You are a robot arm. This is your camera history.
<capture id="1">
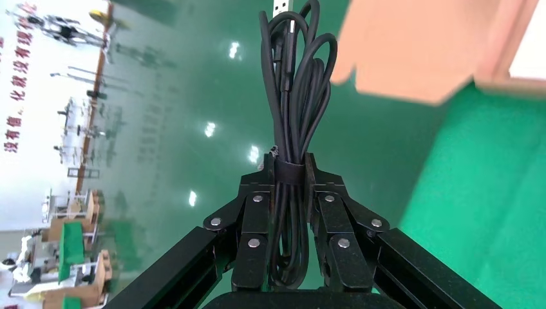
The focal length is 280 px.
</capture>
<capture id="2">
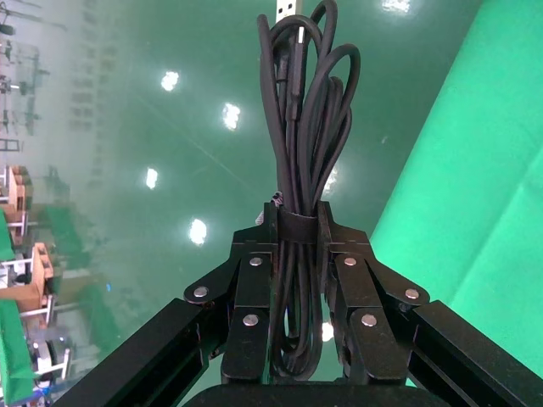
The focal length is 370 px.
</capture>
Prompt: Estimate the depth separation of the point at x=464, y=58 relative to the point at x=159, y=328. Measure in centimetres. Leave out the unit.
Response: 26.7

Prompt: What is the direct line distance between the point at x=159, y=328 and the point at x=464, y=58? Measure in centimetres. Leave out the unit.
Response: 38.8

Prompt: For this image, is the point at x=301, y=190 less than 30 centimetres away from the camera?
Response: Yes.

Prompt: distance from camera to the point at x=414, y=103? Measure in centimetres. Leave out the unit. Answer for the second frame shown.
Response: 40.2

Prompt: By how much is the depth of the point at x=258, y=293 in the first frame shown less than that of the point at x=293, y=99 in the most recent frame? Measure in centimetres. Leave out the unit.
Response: 8.3

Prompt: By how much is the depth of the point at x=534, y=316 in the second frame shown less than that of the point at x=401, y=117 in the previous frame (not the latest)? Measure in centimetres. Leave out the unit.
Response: 10.9

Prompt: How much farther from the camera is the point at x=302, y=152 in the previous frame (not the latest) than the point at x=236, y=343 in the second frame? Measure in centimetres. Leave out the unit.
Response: 7.2

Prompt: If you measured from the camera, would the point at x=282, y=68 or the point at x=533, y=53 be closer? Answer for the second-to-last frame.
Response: point at x=282, y=68

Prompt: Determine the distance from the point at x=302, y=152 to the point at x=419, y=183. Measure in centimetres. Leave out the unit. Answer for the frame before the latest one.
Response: 32.2

